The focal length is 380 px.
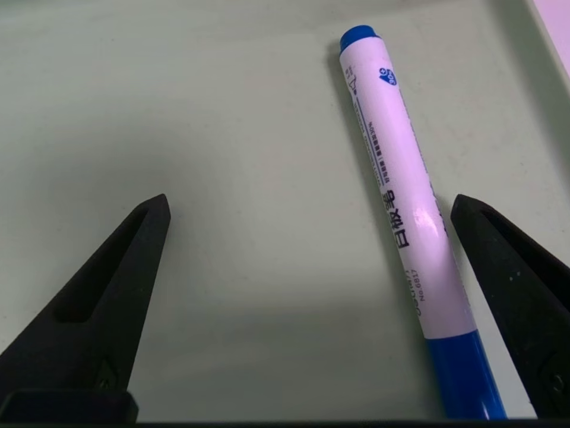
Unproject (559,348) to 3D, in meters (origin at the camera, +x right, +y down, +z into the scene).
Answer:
(0.054, 0.027, 0.075)

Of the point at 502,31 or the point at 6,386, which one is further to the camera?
the point at 502,31

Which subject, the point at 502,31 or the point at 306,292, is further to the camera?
the point at 502,31

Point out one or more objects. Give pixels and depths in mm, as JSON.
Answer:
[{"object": "marker", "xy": [407, 203], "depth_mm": 120}]

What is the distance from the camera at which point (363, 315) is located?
4.95 inches

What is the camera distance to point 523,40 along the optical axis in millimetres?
147

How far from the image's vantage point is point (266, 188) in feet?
0.45

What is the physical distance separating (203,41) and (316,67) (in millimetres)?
46

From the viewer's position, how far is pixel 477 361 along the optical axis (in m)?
0.11

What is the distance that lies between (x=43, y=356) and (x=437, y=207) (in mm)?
110

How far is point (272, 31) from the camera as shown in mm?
153

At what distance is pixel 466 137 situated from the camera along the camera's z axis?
142 mm

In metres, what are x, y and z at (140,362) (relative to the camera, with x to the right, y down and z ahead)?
(-0.046, 0.048, 0.122)

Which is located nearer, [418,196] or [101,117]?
[418,196]

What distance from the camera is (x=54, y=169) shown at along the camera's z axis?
137 millimetres

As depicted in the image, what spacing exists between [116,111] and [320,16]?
89 mm

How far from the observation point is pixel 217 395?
11.9 cm
